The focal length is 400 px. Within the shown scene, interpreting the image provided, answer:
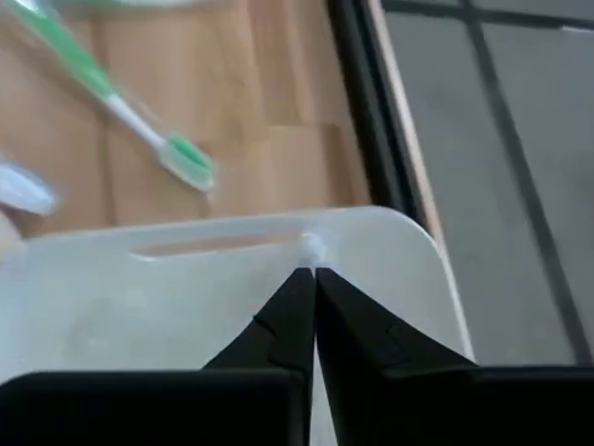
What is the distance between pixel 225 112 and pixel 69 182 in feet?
0.274

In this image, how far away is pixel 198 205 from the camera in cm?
19.4

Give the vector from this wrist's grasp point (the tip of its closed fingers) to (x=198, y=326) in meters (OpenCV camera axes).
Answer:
(-0.048, 0.025, 0.058)

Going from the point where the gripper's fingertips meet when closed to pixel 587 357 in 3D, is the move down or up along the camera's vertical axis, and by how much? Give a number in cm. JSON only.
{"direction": "down", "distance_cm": 40.8}

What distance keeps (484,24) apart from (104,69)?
5.778 feet

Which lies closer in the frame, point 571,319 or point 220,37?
point 220,37

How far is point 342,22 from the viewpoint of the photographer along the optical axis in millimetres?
241

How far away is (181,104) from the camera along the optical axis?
20.2cm

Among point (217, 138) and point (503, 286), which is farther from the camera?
point (503, 286)

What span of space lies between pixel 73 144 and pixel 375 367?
0.176 metres

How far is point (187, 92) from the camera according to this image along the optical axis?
8.08 inches

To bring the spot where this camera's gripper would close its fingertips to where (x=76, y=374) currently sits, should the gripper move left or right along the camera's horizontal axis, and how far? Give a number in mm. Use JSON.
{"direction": "left", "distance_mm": 26}

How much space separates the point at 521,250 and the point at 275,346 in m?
1.461

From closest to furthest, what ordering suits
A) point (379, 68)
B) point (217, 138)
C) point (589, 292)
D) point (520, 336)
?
point (217, 138)
point (379, 68)
point (520, 336)
point (589, 292)

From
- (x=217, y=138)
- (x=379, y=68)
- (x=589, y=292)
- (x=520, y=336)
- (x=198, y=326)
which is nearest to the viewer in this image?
(x=198, y=326)

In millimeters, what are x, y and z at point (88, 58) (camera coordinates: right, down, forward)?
(-100, -79, 188)

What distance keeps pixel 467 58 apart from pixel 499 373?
169.6 centimetres

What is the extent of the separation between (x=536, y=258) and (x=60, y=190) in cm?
147.4

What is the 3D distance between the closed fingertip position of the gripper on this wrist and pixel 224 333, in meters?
0.076

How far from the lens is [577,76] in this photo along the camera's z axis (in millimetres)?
1687

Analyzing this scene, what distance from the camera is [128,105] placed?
0.192m

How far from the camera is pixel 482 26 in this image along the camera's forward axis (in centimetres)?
157.1

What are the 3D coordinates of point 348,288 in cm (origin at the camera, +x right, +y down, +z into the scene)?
(1.2, 1.5, 9.2)

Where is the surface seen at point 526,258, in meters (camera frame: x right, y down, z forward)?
(0.745, 0.115, 1.326)

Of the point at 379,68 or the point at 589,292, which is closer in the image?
the point at 379,68

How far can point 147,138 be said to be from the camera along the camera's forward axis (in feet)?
0.627

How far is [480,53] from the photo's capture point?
152.7 cm
